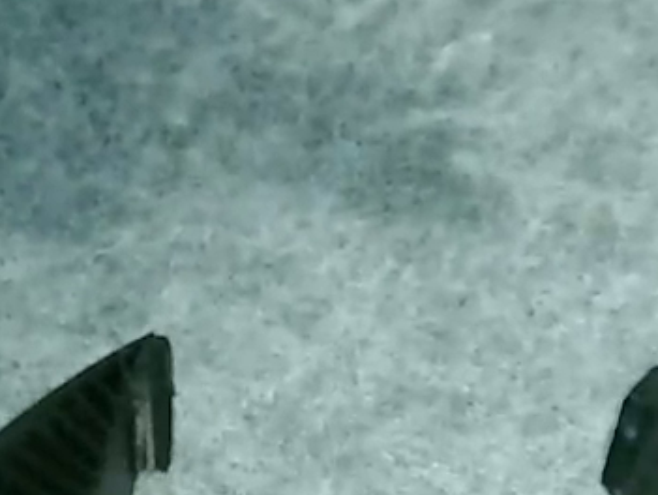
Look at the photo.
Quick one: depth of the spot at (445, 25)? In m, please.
0.131 meters
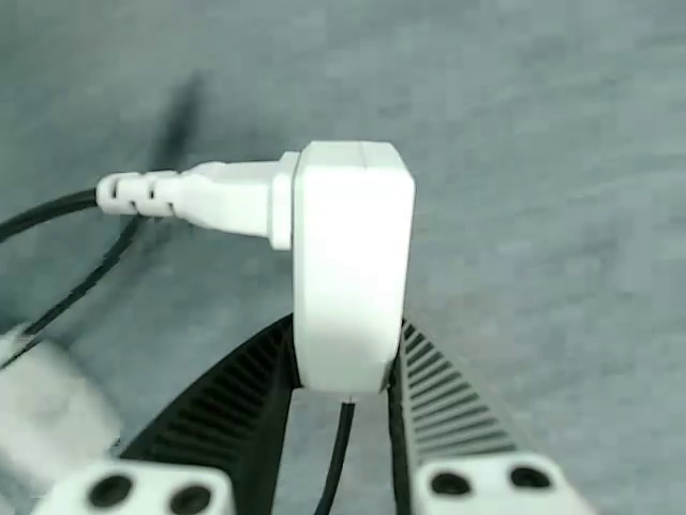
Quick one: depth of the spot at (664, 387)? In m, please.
0.153 meters
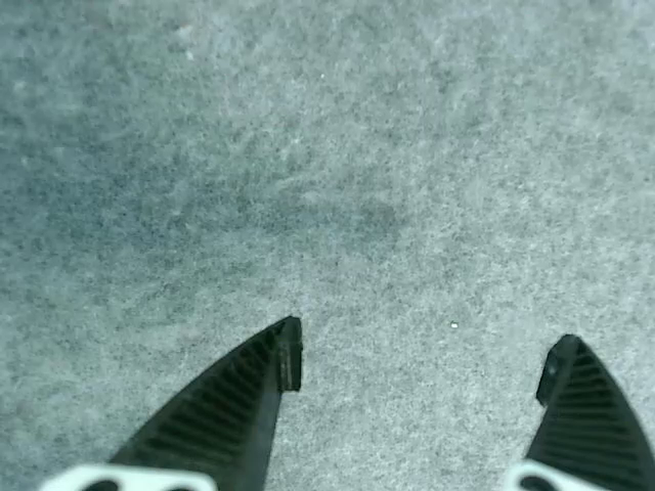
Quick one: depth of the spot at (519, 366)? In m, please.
0.178 meters
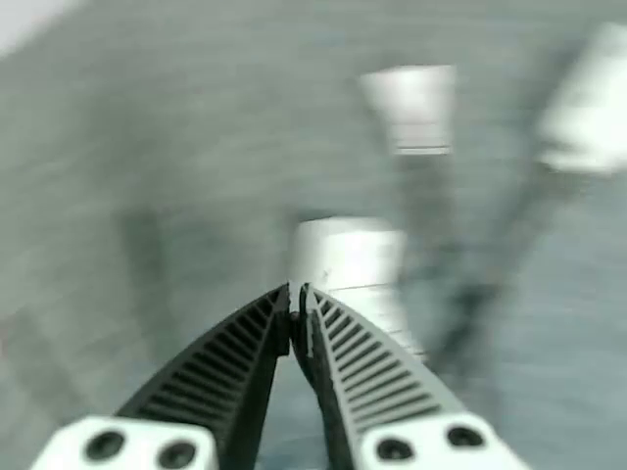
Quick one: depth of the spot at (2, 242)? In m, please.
0.279 meters
